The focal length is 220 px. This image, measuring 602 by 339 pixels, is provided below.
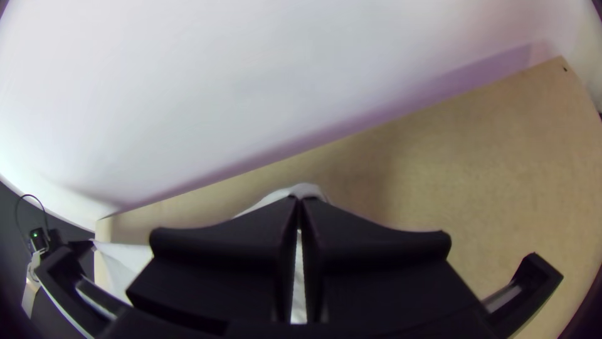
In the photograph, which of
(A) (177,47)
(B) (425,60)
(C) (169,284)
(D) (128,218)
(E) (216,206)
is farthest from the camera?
(D) (128,218)

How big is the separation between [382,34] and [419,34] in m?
0.034

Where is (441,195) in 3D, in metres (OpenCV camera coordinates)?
(0.103, 0.038, 0.128)

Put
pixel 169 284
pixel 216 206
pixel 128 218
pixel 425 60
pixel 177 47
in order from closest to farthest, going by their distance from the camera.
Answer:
1. pixel 169 284
2. pixel 177 47
3. pixel 425 60
4. pixel 216 206
5. pixel 128 218

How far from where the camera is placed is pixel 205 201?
0.232 metres

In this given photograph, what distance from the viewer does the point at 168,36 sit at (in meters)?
0.116

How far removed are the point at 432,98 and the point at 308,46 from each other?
124 millimetres

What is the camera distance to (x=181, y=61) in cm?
13.3

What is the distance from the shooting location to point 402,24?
0.128 m

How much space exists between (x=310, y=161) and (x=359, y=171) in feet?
0.153

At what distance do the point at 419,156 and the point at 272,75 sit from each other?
129 mm

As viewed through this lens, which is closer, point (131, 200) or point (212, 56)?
point (212, 56)

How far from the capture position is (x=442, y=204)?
125 mm

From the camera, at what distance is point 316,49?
14.2 cm

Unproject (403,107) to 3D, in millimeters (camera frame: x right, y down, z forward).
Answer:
(102, -36, 192)

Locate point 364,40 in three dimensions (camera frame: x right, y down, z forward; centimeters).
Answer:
(4.6, -7.4, 13.8)

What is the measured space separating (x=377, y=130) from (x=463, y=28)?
0.127 m

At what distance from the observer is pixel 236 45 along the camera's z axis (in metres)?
0.131

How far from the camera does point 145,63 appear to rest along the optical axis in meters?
0.129

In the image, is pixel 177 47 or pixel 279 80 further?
pixel 279 80

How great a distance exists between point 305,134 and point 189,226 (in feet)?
0.594

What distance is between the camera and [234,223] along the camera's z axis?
5.8 centimetres
